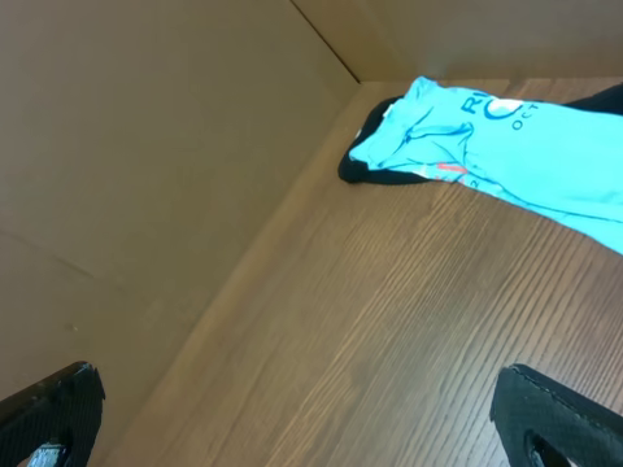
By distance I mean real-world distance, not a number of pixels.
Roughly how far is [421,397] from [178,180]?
1.880 ft

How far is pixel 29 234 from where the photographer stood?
0.681 m

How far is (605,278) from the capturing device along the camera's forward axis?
18.01 inches

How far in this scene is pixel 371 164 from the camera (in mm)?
774

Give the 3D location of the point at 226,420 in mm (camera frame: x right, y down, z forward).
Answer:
(-144, 318, 707)

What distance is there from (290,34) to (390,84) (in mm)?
235

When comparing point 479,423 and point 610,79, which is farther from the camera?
point 610,79

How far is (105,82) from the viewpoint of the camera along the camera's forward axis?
68.9cm

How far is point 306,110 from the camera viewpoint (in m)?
0.935

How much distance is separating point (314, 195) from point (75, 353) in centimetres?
55.4

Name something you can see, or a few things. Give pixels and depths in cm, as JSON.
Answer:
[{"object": "brown cardboard wall", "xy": [79, 156], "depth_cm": 69.6}]

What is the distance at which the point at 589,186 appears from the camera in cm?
49.9

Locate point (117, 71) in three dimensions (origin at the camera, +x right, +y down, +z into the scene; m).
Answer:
(-0.328, -0.273, 0.696)

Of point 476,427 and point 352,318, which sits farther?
point 352,318

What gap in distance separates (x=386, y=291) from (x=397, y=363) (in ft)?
0.371

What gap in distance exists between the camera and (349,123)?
930 mm

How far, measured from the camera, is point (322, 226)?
2.652 feet

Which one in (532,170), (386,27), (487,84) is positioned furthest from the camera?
(386,27)
